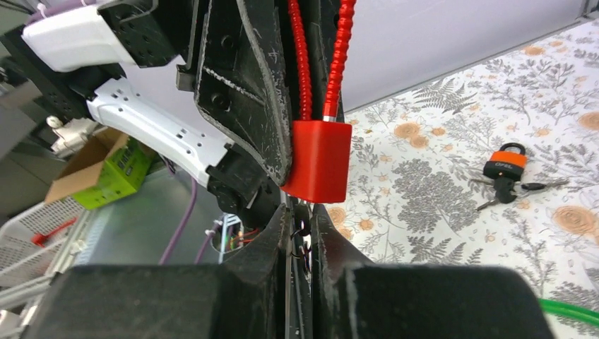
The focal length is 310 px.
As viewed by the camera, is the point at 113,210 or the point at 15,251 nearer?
the point at 113,210

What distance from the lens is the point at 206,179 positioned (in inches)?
17.22

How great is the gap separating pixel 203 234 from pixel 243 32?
0.491 meters

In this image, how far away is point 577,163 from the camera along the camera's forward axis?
0.401 meters

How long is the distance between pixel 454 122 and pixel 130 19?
0.501 m

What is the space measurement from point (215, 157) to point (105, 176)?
17.03 inches

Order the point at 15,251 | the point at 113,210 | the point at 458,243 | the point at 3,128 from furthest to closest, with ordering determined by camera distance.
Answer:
the point at 3,128 → the point at 15,251 → the point at 113,210 → the point at 458,243

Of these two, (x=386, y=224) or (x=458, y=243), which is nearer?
(x=458, y=243)

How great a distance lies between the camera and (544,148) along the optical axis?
434mm

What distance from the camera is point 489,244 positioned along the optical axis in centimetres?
37.2

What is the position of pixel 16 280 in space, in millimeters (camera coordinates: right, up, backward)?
(-818, -307, -867)

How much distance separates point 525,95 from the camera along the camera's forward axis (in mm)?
516

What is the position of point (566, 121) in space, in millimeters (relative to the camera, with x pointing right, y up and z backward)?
(395, 76, -451)

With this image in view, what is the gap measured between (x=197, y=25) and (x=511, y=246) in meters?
0.402

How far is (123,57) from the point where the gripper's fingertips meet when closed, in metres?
0.269

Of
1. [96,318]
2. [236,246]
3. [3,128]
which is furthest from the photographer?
[3,128]

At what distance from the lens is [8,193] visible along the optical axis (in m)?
2.256

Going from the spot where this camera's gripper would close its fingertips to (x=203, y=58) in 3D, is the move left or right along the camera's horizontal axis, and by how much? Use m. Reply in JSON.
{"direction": "left", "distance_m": 0.048}

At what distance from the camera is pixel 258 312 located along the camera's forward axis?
0.053 m

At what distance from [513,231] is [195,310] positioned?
17.27 inches

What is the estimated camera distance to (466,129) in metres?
0.514

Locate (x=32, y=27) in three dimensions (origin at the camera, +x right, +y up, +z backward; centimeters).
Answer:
(-30.9, 16.6, -34.6)

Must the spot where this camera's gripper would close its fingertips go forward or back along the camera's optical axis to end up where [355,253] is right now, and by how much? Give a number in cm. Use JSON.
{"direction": "back", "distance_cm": 6.3}

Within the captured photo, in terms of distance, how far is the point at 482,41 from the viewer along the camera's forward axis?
0.681 metres

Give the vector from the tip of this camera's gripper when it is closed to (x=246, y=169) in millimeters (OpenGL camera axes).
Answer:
(-82, 24, -300)

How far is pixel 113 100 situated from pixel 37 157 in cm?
279.7
